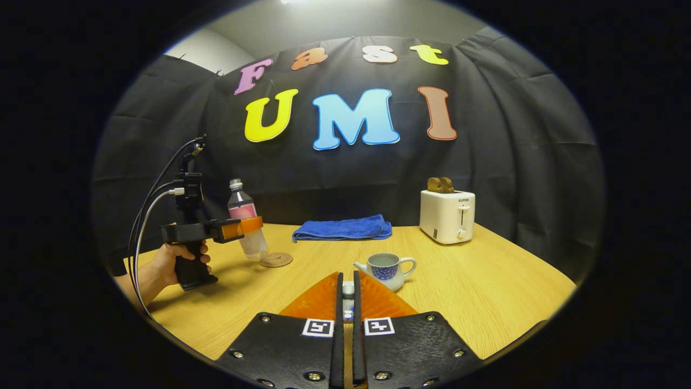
Q: Which of pixel (212,190) and pixel (463,148) is the camera farther from?
A: Pixel (212,190).
Q: What's the camera depth reading for pixel (222,189)?
A: 0.774m.
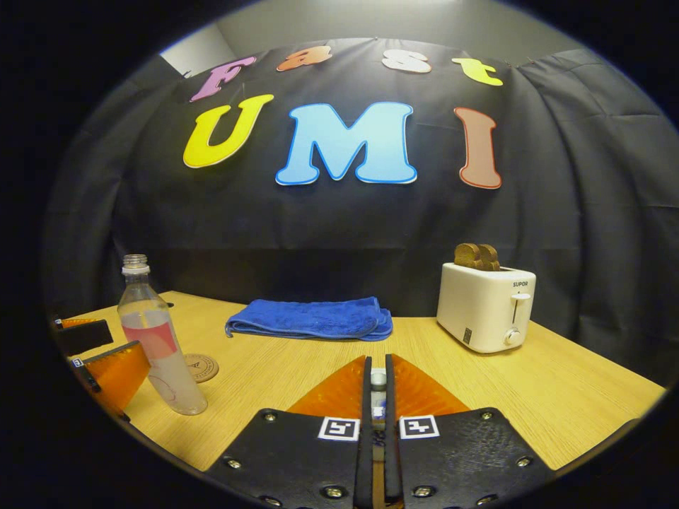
Q: Which of pixel (316,198) and pixel (515,409) is the camera farther from?
A: Pixel (316,198).
Q: What's the camera depth reading for pixel (485,150)?
A: 0.494m.
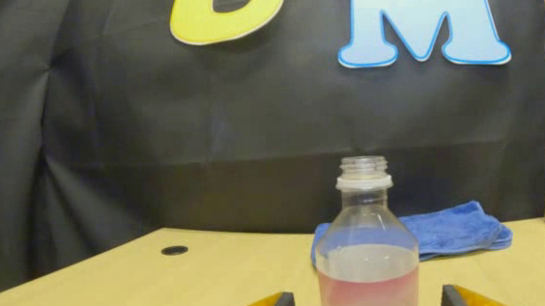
Q: Which of pixel (474,230) and pixel (117,60) is the camera farther from?
A: Pixel (117,60).
Q: What's the camera depth reading for pixel (380,122)?
A: 0.589m.
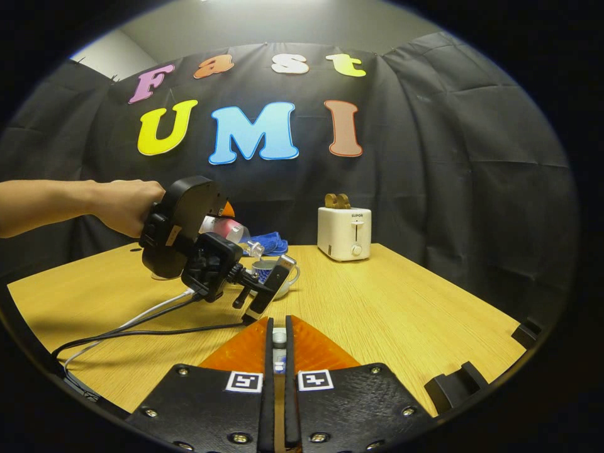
Q: What's the camera depth reading for pixel (402,219)?
A: 0.765m.
